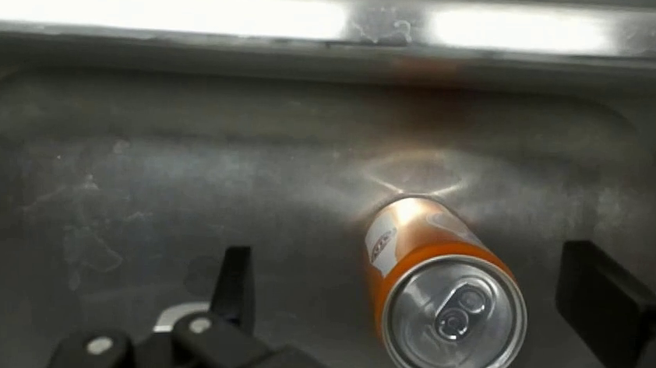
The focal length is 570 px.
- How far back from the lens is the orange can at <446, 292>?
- 22.3 cm.
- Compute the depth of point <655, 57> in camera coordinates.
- 18.9 cm.
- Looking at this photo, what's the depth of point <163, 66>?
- 24.8 cm.
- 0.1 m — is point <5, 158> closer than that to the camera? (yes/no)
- No.
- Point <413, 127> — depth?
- 30.2 cm.
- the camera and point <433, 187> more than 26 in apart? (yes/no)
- No.
